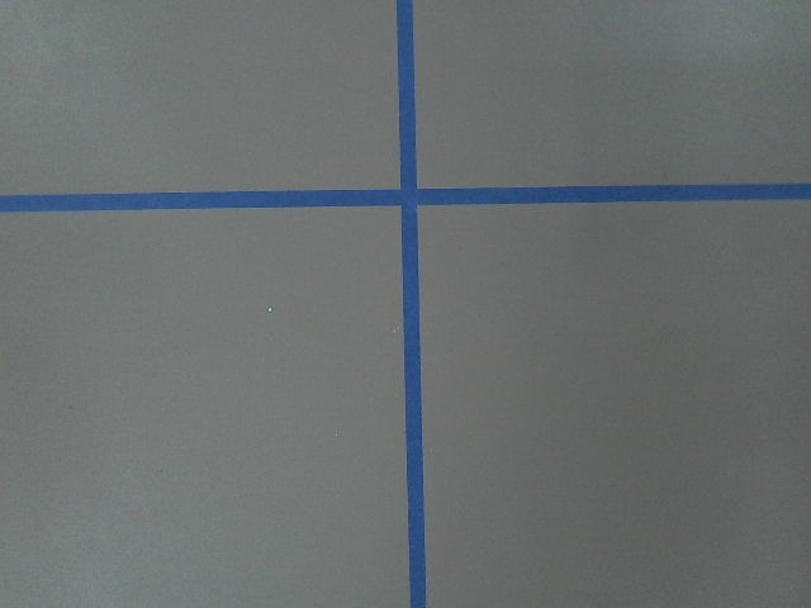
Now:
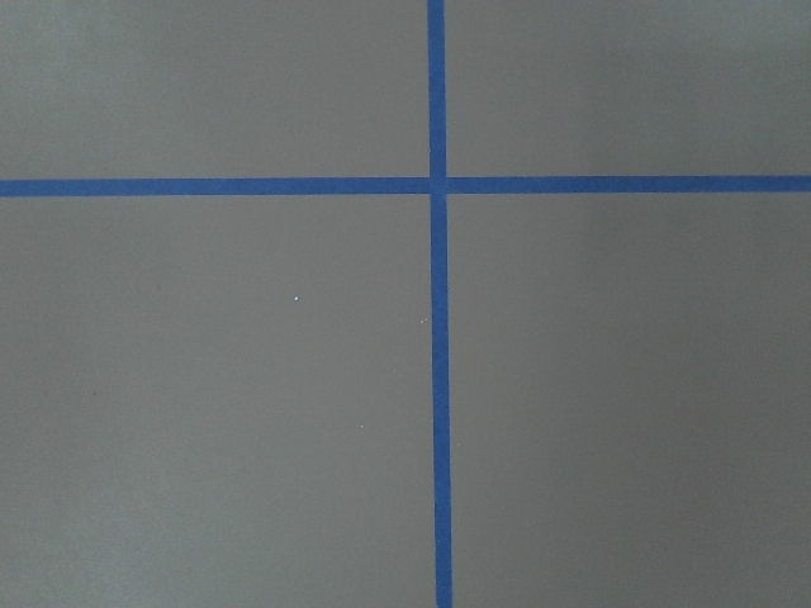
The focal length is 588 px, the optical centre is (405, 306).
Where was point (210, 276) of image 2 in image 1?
[186, 288]
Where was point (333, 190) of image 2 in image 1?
[306, 203]
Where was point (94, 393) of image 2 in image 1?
[72, 404]
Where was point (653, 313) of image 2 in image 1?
[619, 320]
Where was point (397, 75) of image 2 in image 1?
[367, 90]
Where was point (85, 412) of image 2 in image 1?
[64, 423]
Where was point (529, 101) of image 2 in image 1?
[496, 115]
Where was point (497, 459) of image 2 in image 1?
[469, 464]
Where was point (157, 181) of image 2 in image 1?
[133, 195]
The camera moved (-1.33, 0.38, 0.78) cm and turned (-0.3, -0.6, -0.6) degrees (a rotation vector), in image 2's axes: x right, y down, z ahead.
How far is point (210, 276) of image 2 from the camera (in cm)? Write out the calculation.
Match in image 1: (186, 288)
Lens distortion: small
Without the rotation = (186, 288) rotated by (0.3, 0.6, 0.6) degrees = (193, 283)
Parallax in x = 193 − 210 = -17 px
Pixels from centre = 193 − 405 = -212 px
Depth = (focal length × move right − pixels from centre × move ahead) / parallax = (588 × (-1.33) − (-212) × 0.78) / (-17) = (-782.04 − (-165.36)) / (-17) = -616.68 / (-17) = 36.3 cm
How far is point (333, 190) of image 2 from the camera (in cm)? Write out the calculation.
Match in image 1: (306, 203)
Lens distortion: small
Without the rotation = (306, 203) rotated by (0.3, 0.6, 0.6) degrees = (313, 199)
Parallax in x = 313 − 333 = -20 px
Pixels from centre = 313 − 405 = -92 px
Depth = (focal length × move right − pixels from centre × move ahead) / parallax = (588 × (-1.33) − (-92) × 0.78) / (-20) = (-782.04 − (-71.76)) / (-20) = -710.28 / (-20) = 35.5 cm
